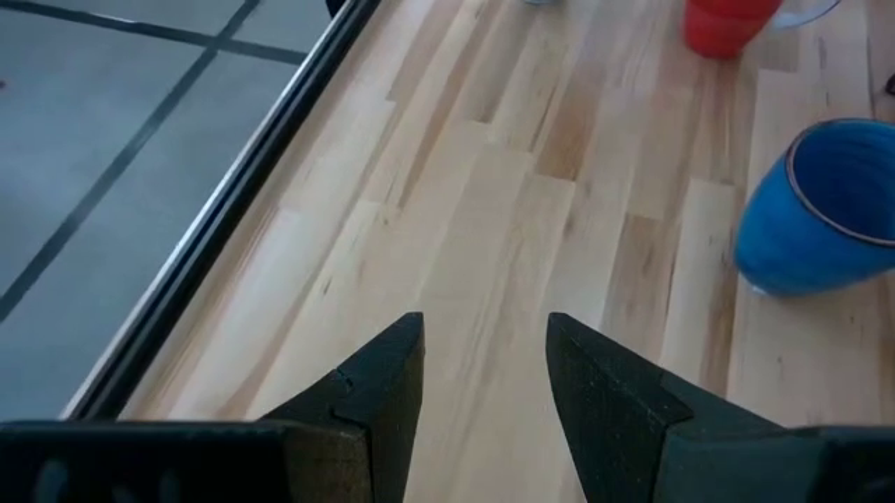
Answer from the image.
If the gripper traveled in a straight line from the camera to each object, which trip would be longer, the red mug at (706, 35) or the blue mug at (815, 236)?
the red mug
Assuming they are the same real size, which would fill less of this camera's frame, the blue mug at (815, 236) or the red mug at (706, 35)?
the red mug
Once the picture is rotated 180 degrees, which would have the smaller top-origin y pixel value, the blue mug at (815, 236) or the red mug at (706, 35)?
the blue mug
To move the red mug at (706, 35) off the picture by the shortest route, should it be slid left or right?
right
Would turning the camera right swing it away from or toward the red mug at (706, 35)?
toward
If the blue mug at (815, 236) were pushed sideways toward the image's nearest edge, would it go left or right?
right
